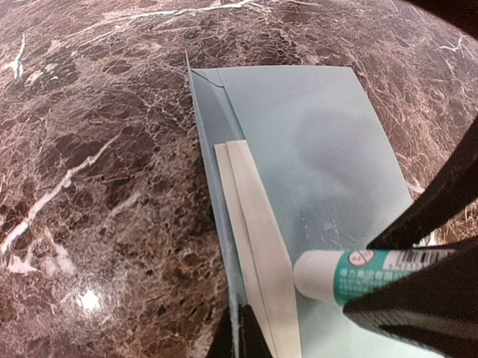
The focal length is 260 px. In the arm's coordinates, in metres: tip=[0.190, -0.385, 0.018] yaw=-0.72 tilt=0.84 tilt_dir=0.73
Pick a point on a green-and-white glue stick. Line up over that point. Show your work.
Green-and-white glue stick: at (339, 277)
Going straight down, the gripper lands at: (236, 314)
Error right in the picture ~ 0.033 m
Error up in the picture ~ 0.012 m
Picture right, in the arm's axes = (cos(yaw), sin(yaw)) = (cos(-0.72), sin(-0.72)) = (0.752, -0.659)
Picture up, in the arm's axes = (-sin(yaw), cos(yaw)) = (0.659, 0.752)
Move = error right * picture right + error up * picture up = 0.033 * (0.752, -0.659) + 0.012 * (0.659, 0.752) = (0.033, -0.013) m
Goal = tip + move = (0.190, -0.385) + (0.033, -0.013) = (0.223, -0.398) m
Length of the move = sqrt(0.033**2 + (-0.013)**2) = 0.035 m
Already lined up (within 0.02 m)? 0.035 >= 0.02, so no
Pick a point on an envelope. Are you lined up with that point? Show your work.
Envelope: at (306, 119)
Going straight down, the gripper lands at: (236, 314)
Error right in the picture ~ 0.040 m
Error up in the picture ~ 0.098 m
Picture right, in the arm's axes = (cos(yaw), sin(yaw)) = (cos(-0.72), sin(-0.72)) = (0.752, -0.659)
Picture up, in the arm's axes = (-sin(yaw), cos(yaw)) = (0.659, 0.752)
Move = error right * picture right + error up * picture up = 0.040 * (0.752, -0.659) + 0.098 * (0.659, 0.752) = (0.095, 0.047) m
Goal = tip + move = (0.190, -0.385) + (0.095, 0.047) = (0.285, -0.338) m
Length of the move = sqrt(0.095**2 + 0.047**2) = 0.106 m
Lined up (within 0.02 m)? 0.106 >= 0.02, so no
